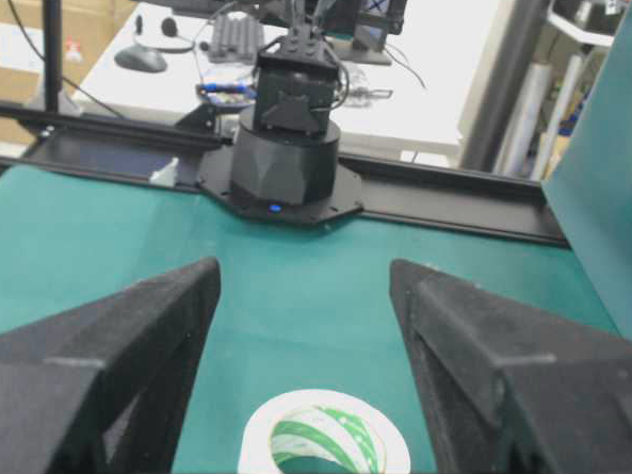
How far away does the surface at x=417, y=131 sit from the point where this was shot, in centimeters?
132 cm

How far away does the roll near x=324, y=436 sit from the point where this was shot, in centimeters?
50 cm

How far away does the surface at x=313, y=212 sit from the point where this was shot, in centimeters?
83 cm

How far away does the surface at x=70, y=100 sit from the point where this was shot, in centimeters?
101 cm

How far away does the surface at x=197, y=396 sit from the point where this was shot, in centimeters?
54 cm

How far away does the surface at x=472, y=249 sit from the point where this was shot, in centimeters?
84 cm

